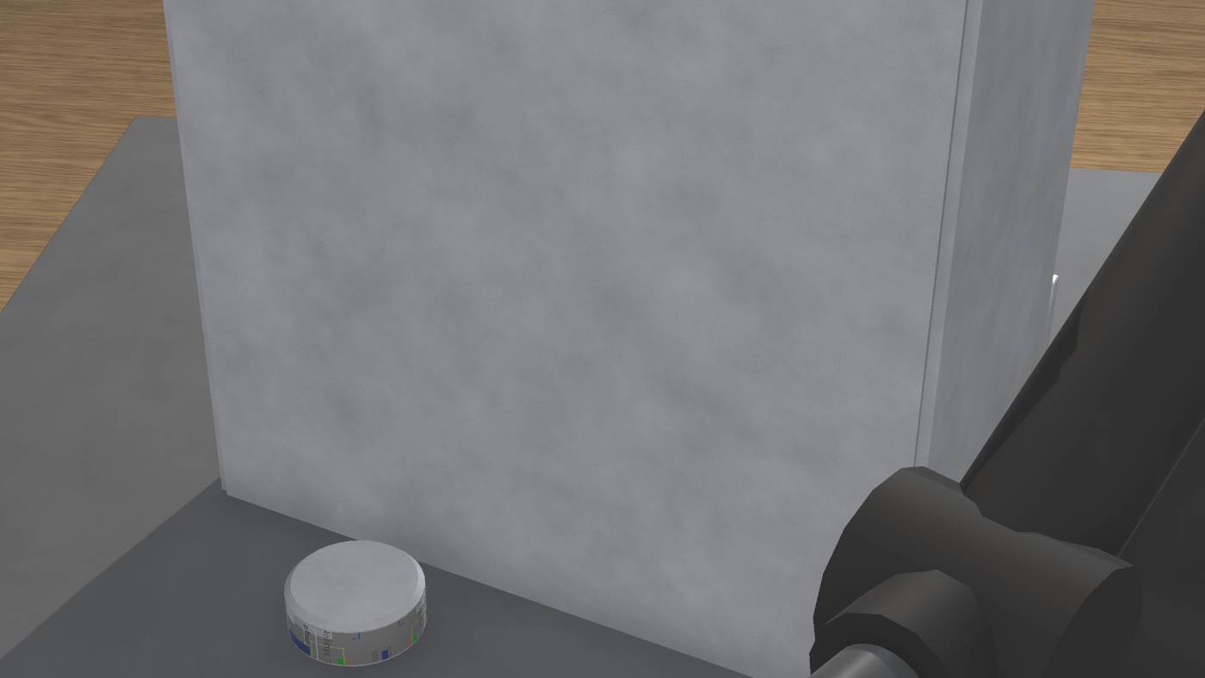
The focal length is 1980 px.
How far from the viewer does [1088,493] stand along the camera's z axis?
78.4 centimetres

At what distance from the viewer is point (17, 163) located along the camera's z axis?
335.2 centimetres

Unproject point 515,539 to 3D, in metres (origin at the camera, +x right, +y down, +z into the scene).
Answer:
(-0.053, 0.123, 1.215)

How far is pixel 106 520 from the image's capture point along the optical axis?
1.301 meters

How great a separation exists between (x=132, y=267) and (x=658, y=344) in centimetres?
63.6

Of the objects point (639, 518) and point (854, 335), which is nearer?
point (854, 335)

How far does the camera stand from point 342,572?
3.945ft

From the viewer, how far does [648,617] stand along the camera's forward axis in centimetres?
119.4

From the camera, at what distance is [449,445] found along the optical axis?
1.202 meters

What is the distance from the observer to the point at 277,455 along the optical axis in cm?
128.1

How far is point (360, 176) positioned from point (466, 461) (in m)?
0.191

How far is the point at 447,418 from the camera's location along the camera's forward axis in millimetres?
1192

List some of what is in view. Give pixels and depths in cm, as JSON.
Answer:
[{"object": "can", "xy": [355, 603], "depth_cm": 117.8}]

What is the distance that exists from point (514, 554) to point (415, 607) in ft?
0.245

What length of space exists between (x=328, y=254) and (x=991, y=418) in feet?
1.322

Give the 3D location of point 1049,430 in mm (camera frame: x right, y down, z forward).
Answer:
(180, 37, 796)

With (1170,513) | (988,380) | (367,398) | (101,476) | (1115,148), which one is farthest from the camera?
(1115,148)

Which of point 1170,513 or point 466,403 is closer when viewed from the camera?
point 1170,513
